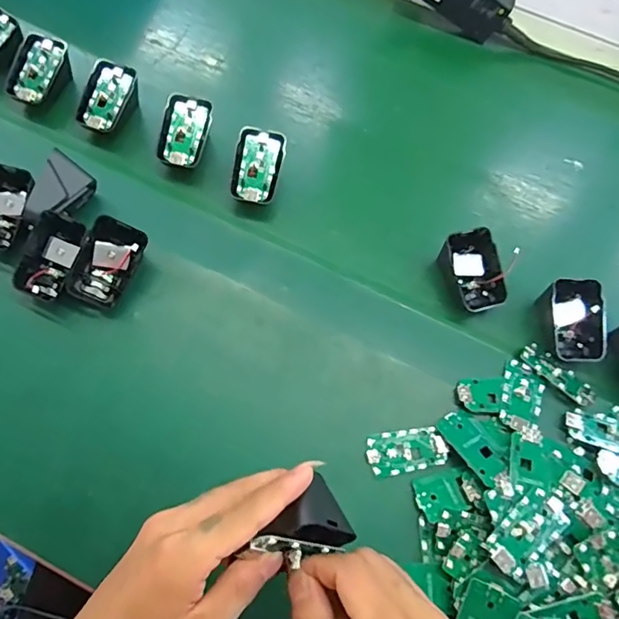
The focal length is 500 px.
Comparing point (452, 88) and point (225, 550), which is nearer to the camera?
point (225, 550)

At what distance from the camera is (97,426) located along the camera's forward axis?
0.382m

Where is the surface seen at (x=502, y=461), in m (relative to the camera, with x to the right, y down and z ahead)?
(0.143, 0.113, 0.378)

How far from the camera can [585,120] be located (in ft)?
2.155

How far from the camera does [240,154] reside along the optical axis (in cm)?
46.2

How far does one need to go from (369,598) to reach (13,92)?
53.1 centimetres

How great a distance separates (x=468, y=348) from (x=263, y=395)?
18.0 centimetres

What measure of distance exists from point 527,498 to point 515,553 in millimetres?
38

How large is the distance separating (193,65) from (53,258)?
28.3cm

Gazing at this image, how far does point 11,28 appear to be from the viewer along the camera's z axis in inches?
19.65

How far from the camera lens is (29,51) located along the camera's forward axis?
483 mm

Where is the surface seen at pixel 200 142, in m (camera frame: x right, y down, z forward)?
(-0.104, -0.159, 0.471)

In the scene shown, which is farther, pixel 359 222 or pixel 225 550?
pixel 359 222

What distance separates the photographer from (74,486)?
1.194 feet

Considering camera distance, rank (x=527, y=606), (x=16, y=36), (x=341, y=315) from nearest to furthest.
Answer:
1. (x=527, y=606)
2. (x=341, y=315)
3. (x=16, y=36)

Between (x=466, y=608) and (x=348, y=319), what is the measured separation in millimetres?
222

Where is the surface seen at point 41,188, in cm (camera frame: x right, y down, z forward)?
(-22.1, -9.9, 40.1)

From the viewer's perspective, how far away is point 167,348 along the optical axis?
40.4 centimetres

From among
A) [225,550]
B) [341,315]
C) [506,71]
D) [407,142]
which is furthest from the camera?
[407,142]

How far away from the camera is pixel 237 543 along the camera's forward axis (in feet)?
0.806

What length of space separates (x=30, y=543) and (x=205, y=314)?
0.208 m

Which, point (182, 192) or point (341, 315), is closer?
point (341, 315)

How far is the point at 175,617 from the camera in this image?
232 mm
